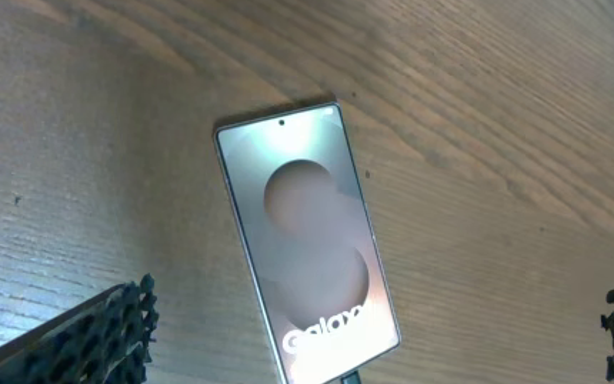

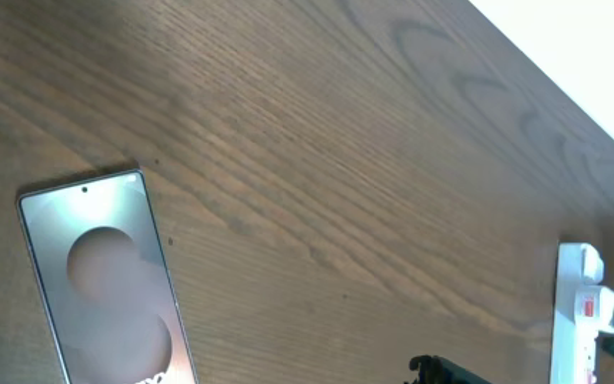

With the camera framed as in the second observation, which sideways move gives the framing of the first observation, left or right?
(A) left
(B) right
(A)
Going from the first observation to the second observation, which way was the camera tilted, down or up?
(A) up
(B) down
(A)
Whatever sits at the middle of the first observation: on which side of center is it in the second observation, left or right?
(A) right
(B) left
(B)
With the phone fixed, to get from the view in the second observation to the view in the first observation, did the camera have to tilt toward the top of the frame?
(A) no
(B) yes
(A)
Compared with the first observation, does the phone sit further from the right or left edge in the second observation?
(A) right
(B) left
(A)
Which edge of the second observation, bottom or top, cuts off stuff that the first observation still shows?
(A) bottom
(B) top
(A)
